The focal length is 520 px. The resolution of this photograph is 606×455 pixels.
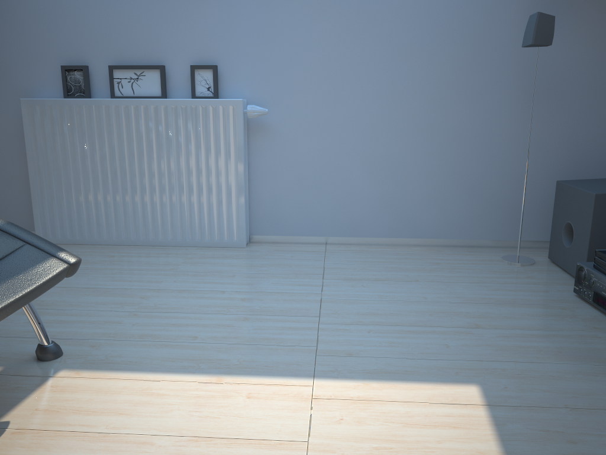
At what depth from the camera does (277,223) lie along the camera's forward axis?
2982mm

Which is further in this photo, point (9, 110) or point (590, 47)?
point (9, 110)

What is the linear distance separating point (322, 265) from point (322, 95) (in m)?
0.92

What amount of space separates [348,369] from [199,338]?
53 centimetres

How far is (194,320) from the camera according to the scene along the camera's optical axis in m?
1.91

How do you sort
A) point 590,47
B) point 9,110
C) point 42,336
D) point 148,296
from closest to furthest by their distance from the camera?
1. point 42,336
2. point 148,296
3. point 590,47
4. point 9,110

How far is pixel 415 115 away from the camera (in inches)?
110

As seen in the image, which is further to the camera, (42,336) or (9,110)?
(9,110)

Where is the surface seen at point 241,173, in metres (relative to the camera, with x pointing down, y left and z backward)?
(-0.29, 0.33, -2.81)

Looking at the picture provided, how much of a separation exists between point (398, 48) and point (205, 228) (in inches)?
55.2

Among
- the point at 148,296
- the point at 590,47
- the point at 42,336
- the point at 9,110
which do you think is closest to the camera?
the point at 42,336

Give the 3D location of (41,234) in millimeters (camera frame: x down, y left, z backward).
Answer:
(38, 1476, -2959)

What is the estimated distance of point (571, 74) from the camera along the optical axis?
2706 mm

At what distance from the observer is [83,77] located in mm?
2830

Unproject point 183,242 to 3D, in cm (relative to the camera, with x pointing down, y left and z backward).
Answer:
(8, 66, -291)

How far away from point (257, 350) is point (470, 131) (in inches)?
70.0

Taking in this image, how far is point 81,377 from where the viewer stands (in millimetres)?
1506

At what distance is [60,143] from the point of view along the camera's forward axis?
2.84 meters

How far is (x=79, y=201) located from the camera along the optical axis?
290 cm

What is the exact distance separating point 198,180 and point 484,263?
60.9 inches

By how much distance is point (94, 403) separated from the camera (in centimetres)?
138

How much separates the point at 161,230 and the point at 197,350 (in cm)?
136
